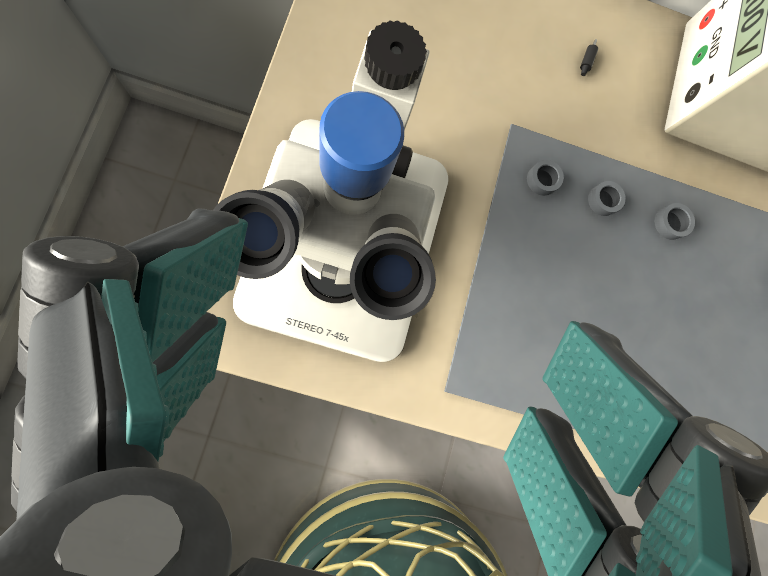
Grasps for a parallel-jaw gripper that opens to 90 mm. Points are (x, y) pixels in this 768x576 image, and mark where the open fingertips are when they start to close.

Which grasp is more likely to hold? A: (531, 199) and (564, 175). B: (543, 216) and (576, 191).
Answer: A

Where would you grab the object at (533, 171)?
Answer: [[526, 160], [559, 199]]

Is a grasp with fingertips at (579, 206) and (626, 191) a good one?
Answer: Yes

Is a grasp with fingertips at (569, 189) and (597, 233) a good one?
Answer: No

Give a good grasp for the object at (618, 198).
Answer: [[589, 178], [617, 221]]

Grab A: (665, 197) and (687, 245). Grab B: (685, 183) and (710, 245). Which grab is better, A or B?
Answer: A

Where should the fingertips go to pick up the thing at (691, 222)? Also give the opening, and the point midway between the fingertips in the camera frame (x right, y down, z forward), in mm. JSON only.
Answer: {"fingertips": [[659, 199], [683, 247]], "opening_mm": 61, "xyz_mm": [330, -75, 529]}

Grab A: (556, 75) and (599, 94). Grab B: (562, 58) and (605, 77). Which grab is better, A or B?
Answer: B

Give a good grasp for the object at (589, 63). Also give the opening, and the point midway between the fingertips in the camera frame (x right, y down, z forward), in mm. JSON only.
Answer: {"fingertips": [[572, 57], [598, 68]], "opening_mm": 34, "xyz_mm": [241, -269, 550]}

